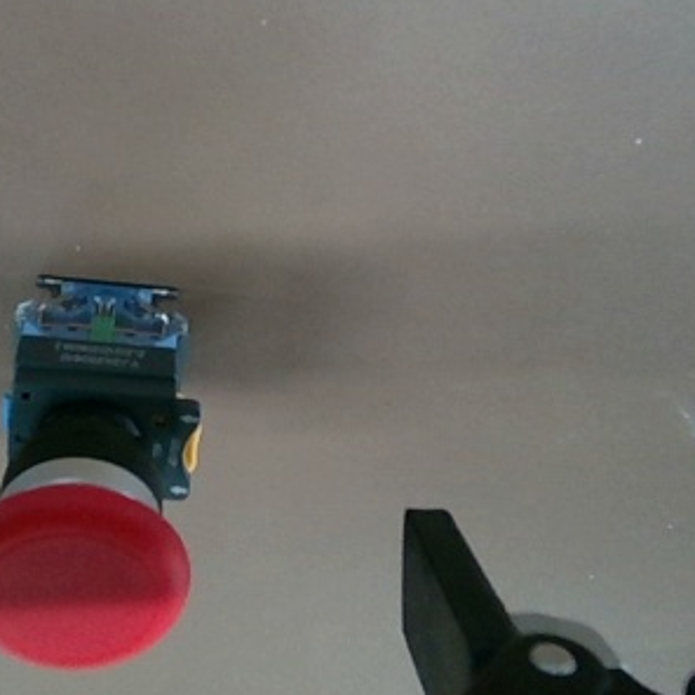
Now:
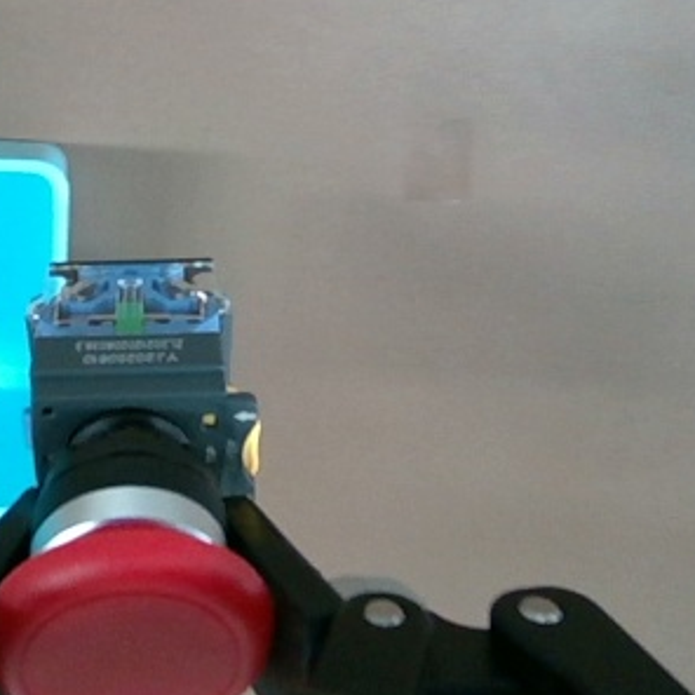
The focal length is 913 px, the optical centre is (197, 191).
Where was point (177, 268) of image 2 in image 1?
moved
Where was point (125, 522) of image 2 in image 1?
moved
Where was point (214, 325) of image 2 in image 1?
moved
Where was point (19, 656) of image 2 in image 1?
on the gripper
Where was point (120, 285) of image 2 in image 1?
moved
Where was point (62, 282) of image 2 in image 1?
moved
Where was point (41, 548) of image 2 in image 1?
on the gripper
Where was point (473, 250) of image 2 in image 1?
out of view
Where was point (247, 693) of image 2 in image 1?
on the gripper
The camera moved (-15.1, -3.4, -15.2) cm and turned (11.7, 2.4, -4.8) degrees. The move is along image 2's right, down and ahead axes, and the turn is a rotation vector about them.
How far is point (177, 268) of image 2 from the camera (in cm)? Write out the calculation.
Same point in image 1: it moved, so can't triangulate
Depth ≈ 18.5 cm
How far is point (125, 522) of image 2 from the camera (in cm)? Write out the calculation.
Same point in image 1: it moved, so can't triangulate
Depth ≈ 11.8 cm
